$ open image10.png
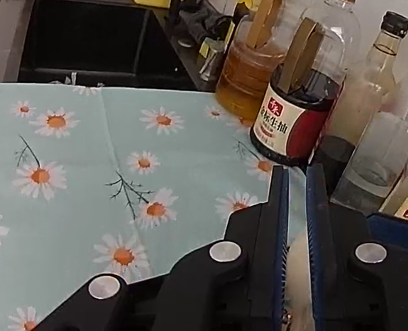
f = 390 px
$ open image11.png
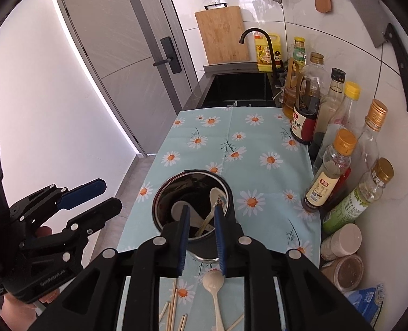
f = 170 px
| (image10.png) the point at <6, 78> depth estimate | 53 cm. |
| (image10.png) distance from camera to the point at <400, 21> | 36 cm. |
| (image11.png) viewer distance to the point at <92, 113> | 123 cm. |
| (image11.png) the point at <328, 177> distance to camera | 21 cm. |
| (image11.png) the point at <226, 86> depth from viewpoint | 92 cm. |
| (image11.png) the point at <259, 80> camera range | 84 cm. |
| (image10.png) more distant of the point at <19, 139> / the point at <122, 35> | The point at <122, 35>. |
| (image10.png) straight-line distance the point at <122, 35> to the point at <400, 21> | 73 cm. |
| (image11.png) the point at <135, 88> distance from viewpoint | 117 cm. |
